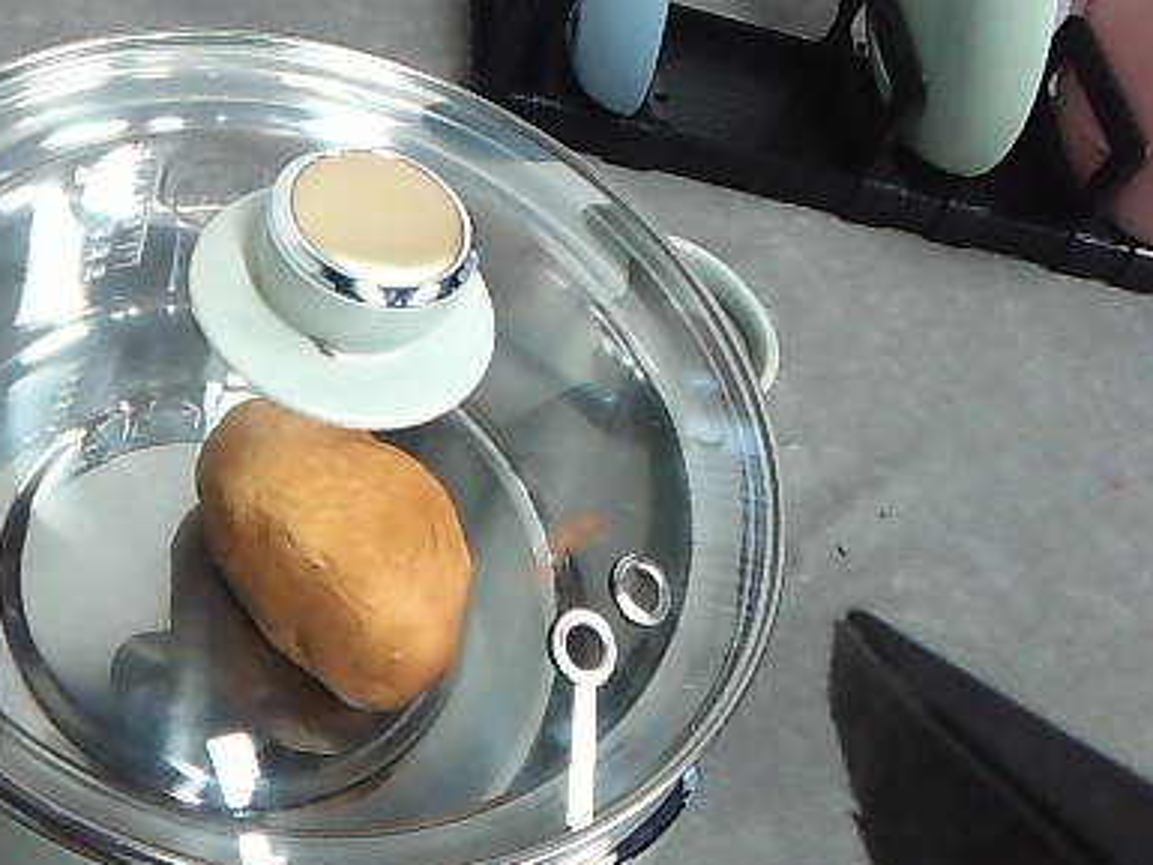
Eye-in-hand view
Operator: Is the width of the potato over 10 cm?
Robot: No.
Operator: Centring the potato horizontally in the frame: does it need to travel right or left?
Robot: Right.
